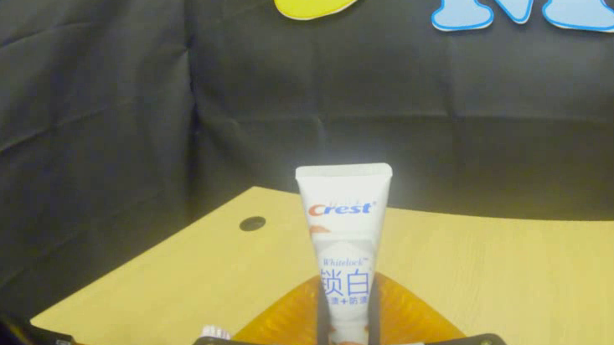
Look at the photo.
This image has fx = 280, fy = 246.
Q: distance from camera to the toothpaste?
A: Depth: 110 millimetres.
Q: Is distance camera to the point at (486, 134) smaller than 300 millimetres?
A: No.
